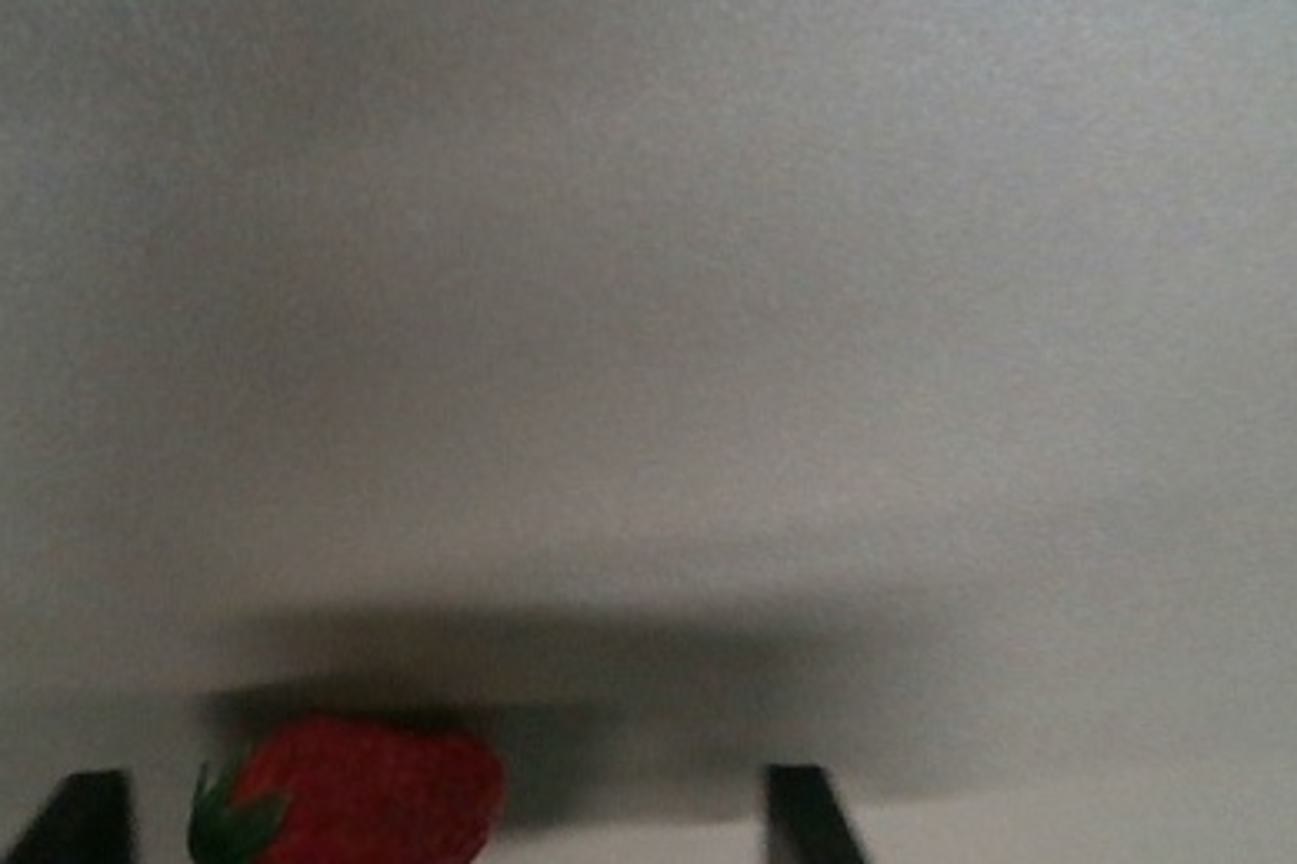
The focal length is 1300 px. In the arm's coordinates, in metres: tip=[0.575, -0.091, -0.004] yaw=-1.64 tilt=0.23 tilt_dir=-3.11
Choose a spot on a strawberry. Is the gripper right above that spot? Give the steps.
Strawberry: at (331, 845)
Going straight down, the gripper lands at: (450, 812)
Error right in the picture ≈ -0.012 m
Error up in the picture ≈ 0.012 m (as if seen from straight overhead; perspective puts the point's pixel below the landing spot)
Picture right, in the arm's axes = (cos(yaw), sin(yaw)) = (cos(-1.64), sin(-1.64)) = (-0.069, -0.998)
Picture up, in the arm's axes = (-sin(yaw), cos(yaw)) = (0.998, -0.069)
Move = error right · picture right + error up · picture up = -0.012 · (-0.069, -0.998) + 0.012 · (0.998, -0.069) = (0.013, 0.011) m
Goal = tip + move = (0.575, -0.091) + (0.013, 0.011) = (0.588, -0.080) m
Distance to move = √(0.013² + 0.011²) = 0.017 m
Lined up (within 0.02 m)? 0.017 < 0.02, so yes
